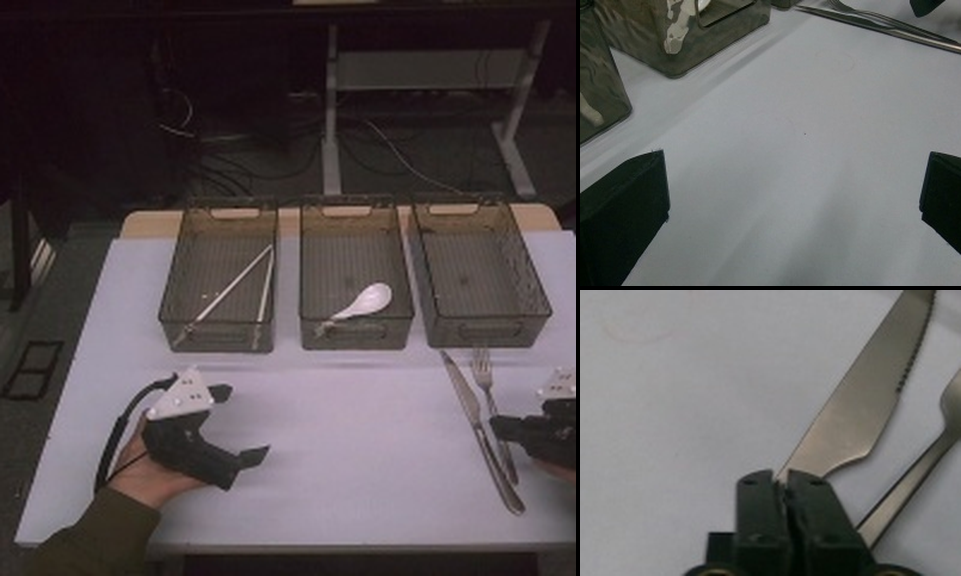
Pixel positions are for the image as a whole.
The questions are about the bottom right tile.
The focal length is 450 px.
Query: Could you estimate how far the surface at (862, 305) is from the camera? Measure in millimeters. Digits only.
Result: 179
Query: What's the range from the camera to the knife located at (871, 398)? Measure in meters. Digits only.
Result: 0.155
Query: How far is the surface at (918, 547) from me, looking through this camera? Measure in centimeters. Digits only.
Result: 12.9
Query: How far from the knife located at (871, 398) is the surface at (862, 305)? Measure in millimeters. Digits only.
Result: 44
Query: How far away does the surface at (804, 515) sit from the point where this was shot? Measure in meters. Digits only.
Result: 0.086
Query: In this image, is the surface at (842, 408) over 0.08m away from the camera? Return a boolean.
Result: True
